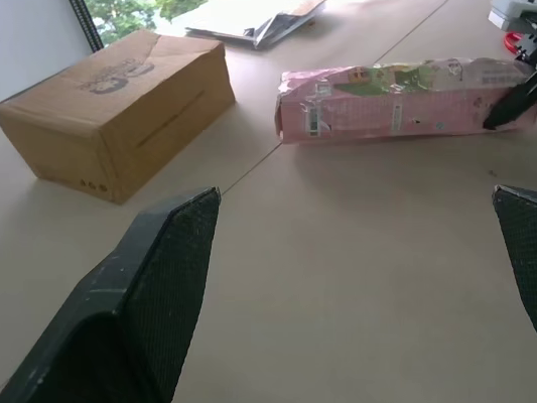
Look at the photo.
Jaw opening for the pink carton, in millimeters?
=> About 69mm
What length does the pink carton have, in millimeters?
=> About 221mm
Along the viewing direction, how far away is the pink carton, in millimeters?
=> About 385mm
